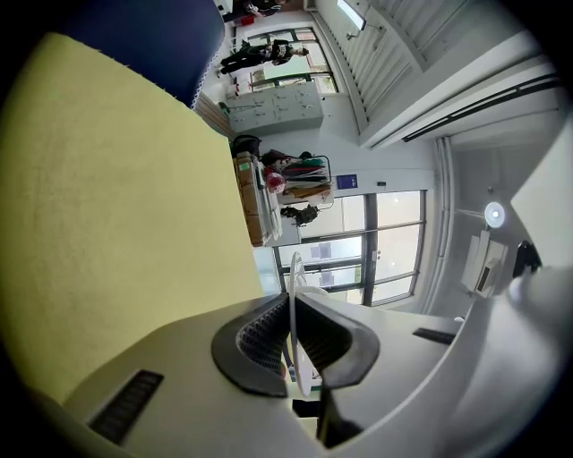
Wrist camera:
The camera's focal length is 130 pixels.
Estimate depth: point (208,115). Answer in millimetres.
roughly 1382 mm

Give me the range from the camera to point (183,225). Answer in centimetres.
roughly 15.0 cm

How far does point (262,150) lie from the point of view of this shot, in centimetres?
roughly 269.5 cm

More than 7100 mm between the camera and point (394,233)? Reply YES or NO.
NO

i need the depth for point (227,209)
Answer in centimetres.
roughly 27.1 cm

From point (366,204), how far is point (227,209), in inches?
roughly 135.8 in

